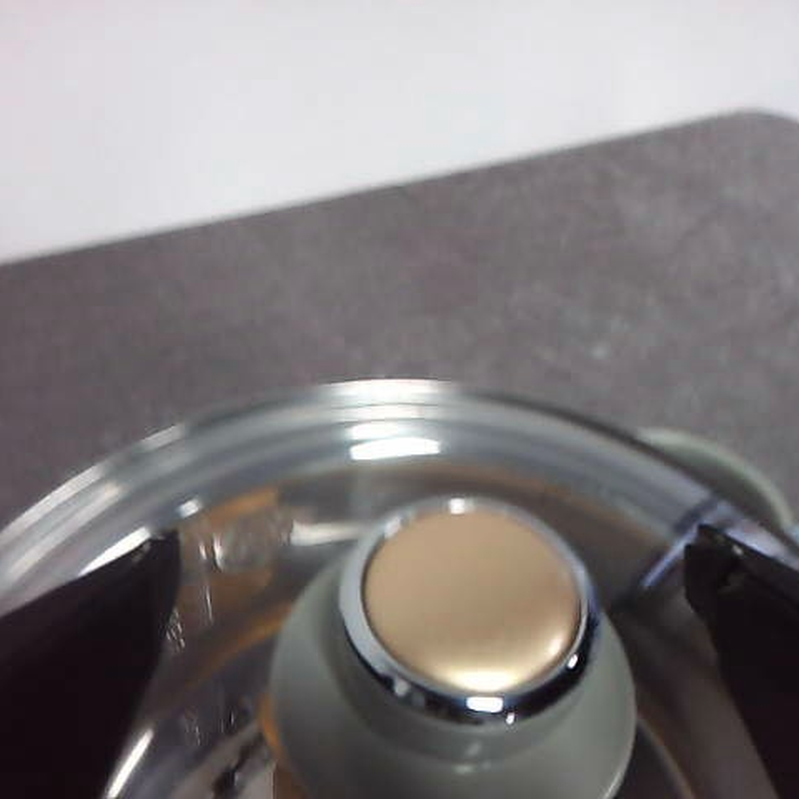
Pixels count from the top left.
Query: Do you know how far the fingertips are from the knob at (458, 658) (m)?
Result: 0.018 m
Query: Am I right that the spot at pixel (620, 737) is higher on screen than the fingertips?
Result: no
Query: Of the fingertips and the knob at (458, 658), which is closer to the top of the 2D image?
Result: the fingertips
